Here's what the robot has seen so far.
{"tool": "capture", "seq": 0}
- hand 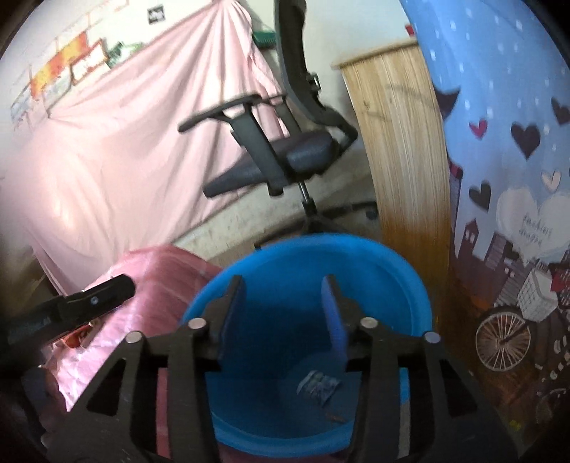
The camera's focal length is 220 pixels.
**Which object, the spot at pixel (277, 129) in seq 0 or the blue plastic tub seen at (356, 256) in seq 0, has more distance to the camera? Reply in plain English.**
The farther one is the spot at pixel (277, 129) in seq 0.

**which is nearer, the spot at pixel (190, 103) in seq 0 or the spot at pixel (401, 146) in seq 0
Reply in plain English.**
The spot at pixel (401, 146) in seq 0 sits closer.

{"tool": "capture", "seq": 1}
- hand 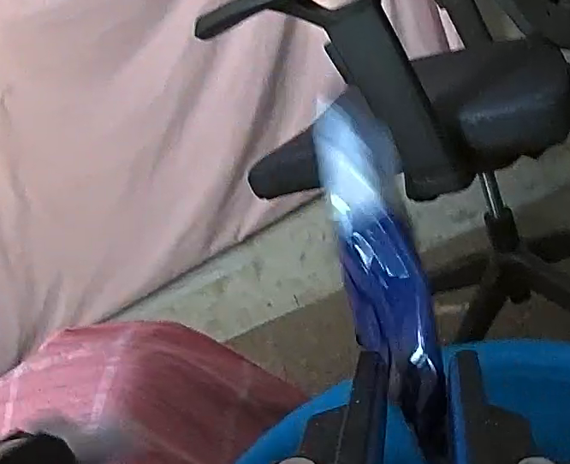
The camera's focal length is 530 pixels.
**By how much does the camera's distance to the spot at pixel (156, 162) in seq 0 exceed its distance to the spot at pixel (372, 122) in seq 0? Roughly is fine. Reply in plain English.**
Roughly 0.47 m farther from the camera.

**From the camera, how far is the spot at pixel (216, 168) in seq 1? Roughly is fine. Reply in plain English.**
About 1.15 m from the camera.

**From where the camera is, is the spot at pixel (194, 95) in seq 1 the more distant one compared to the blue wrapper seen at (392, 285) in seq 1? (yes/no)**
Yes.

